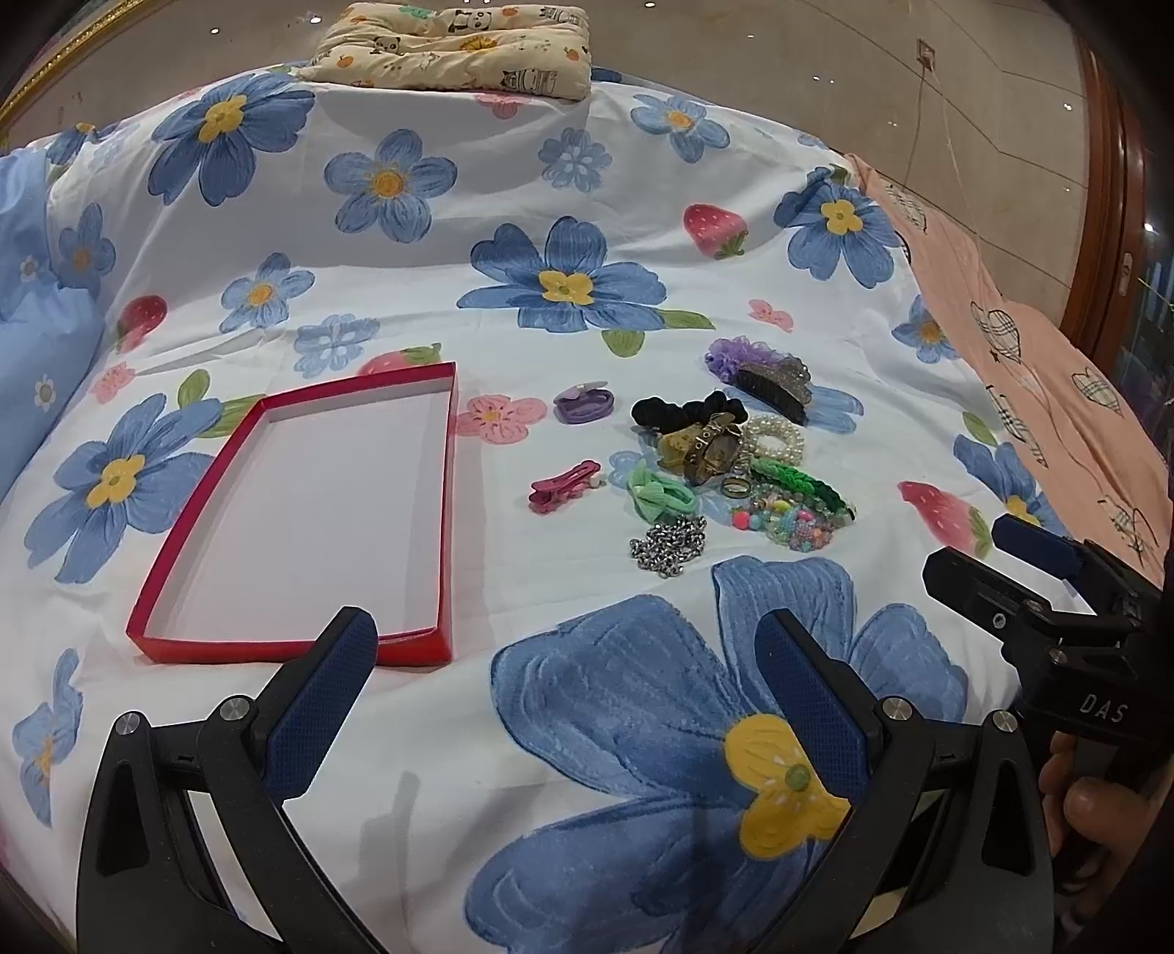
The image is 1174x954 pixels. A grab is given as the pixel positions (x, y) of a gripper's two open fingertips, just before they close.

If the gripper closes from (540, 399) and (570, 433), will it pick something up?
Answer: No

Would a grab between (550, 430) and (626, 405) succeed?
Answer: No

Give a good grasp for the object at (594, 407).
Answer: [[541, 414], [616, 392]]

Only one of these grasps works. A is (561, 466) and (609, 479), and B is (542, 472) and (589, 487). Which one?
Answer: A

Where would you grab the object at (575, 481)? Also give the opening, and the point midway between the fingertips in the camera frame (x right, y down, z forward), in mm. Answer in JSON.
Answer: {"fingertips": [[534, 473], [582, 508]], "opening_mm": 48, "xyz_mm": [-6, 5, 303]}

